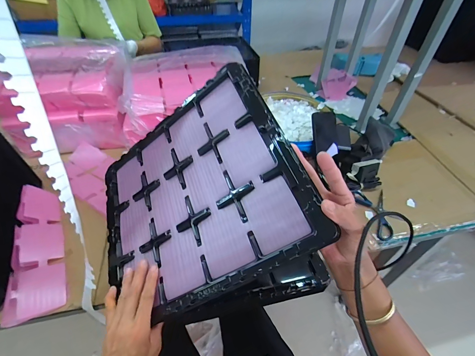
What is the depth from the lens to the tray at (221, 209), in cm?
41.5
